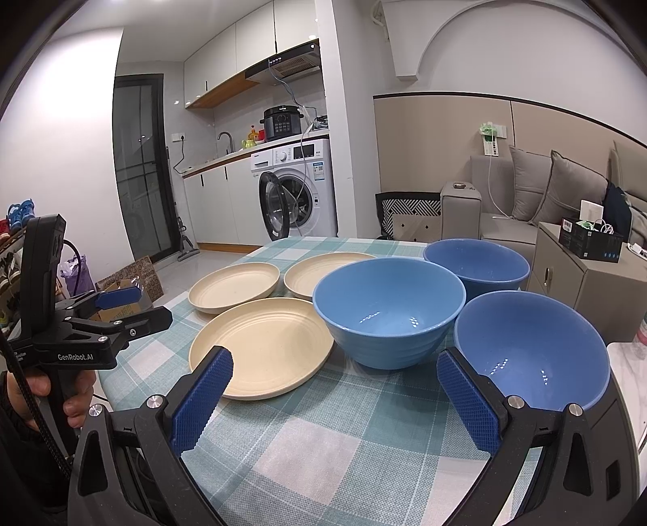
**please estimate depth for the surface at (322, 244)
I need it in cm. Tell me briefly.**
From the viewpoint of this photo, the surface at (322, 244) is 70.4 centimeters away.

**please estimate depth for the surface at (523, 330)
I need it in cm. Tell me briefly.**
From the viewpoint of this photo, the surface at (523, 330) is 21.9 centimeters away.

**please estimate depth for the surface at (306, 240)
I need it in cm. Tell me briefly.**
From the viewpoint of this photo, the surface at (306, 240) is 75.6 centimeters away.

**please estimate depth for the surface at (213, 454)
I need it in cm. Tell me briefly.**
From the viewpoint of this photo, the surface at (213, 454) is 17.2 centimeters away.

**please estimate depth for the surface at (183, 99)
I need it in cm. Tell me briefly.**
From the viewpoint of this photo, the surface at (183, 99) is 182.5 centimeters away.

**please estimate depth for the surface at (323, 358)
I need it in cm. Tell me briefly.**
From the viewpoint of this photo, the surface at (323, 358) is 26.2 centimeters away.

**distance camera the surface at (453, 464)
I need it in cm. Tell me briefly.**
Seen from the camera, the surface at (453, 464) lies at a depth of 14.8 centimeters.

